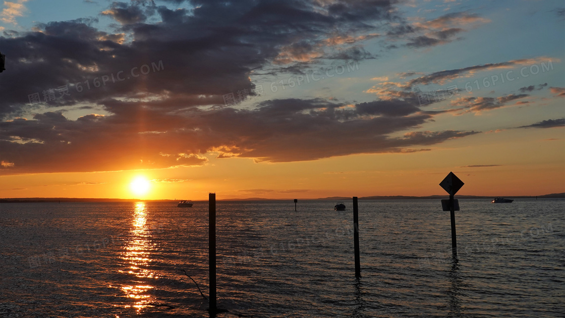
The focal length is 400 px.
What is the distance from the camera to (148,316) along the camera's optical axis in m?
14.4

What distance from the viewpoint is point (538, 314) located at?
1369cm

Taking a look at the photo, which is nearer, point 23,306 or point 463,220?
point 23,306

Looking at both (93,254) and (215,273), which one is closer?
(215,273)

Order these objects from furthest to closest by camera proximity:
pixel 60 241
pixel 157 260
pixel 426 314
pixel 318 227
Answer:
pixel 318 227 → pixel 60 241 → pixel 157 260 → pixel 426 314

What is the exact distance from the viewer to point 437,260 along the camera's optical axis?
25094 millimetres

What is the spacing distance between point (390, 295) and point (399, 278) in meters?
3.55

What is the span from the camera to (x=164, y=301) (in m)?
16.5

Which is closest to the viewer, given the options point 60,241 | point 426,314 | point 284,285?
point 426,314

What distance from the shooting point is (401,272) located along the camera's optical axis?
21391mm

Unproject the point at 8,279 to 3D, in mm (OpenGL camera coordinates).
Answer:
(-14376, -6320, -20969)

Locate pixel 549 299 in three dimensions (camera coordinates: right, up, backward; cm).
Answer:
(1040, -546, -1558)

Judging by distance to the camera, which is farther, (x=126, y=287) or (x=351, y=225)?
(x=351, y=225)

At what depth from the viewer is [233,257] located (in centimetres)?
2789

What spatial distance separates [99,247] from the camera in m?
35.4

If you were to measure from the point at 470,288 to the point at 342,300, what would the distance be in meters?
6.02

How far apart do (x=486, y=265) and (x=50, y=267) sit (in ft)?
86.2

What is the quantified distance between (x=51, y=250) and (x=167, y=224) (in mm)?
34553

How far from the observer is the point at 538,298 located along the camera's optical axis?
15820 mm

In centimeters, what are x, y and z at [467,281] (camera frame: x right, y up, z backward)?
(874, -580, -1886)

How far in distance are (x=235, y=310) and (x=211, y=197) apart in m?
4.32

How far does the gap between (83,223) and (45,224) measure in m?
6.55

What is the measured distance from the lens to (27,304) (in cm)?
1602
